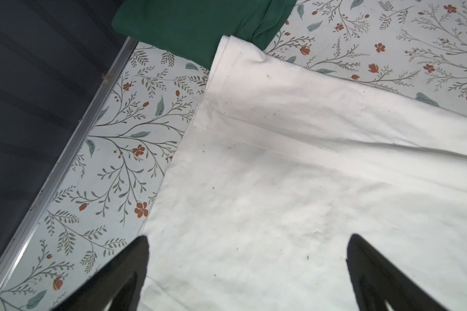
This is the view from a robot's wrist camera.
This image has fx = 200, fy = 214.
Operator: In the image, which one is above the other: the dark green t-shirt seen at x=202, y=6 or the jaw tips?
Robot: The dark green t-shirt seen at x=202, y=6
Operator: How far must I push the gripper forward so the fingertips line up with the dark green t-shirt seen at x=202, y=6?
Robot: 29.4 centimetres
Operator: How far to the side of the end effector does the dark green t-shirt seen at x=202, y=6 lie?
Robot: Left: 6.4 centimetres
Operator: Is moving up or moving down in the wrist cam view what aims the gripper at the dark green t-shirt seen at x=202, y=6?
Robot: Up
